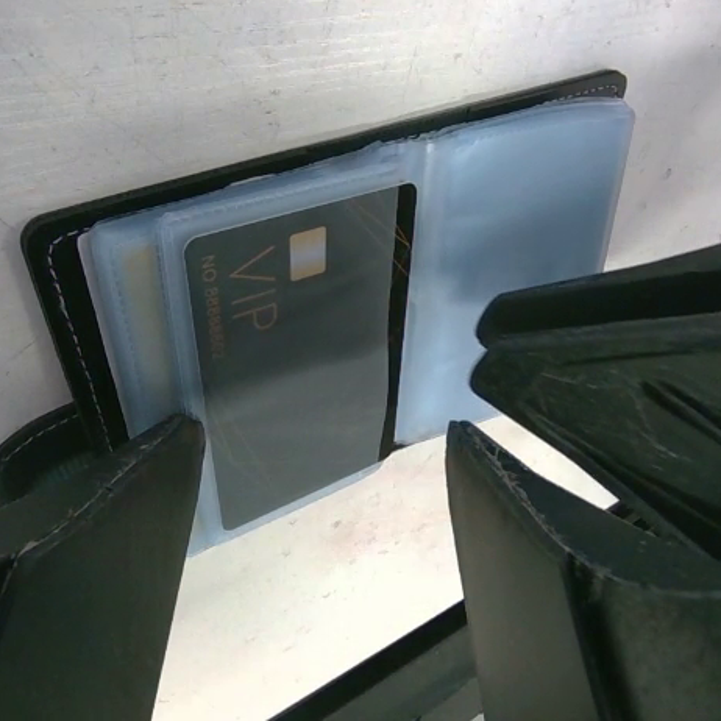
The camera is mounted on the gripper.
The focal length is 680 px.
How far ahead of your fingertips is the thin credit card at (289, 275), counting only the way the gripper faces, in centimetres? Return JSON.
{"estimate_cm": 2.2}
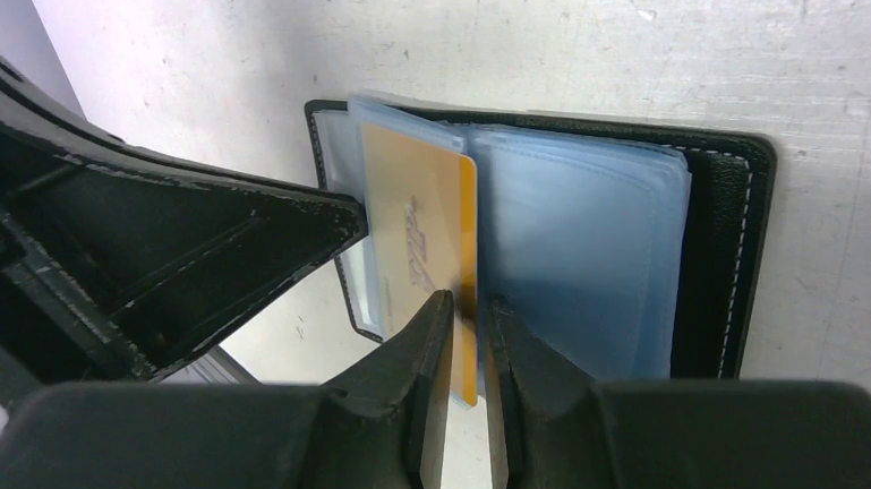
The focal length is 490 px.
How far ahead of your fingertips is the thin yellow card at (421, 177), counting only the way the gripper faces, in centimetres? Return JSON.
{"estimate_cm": 2.7}
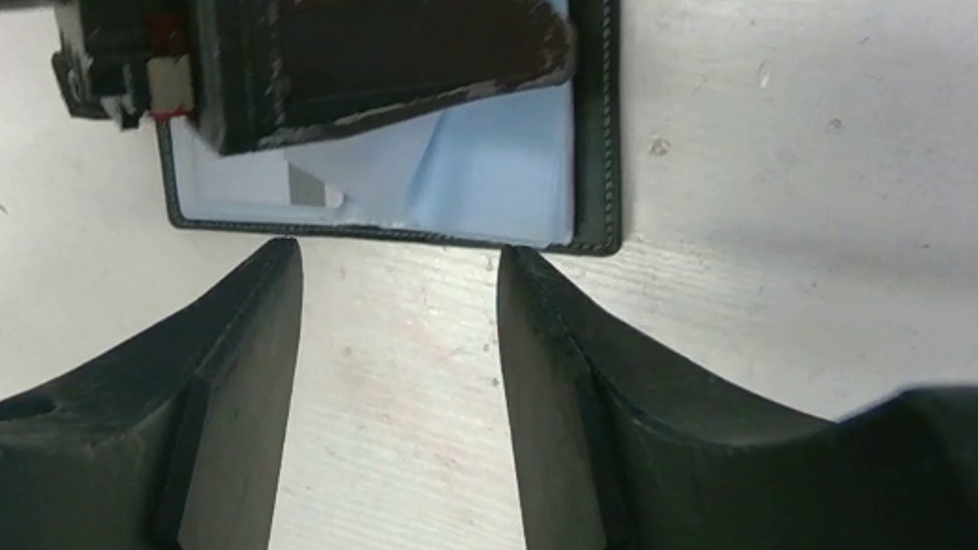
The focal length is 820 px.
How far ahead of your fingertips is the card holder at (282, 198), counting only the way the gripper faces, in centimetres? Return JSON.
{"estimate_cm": 8.0}
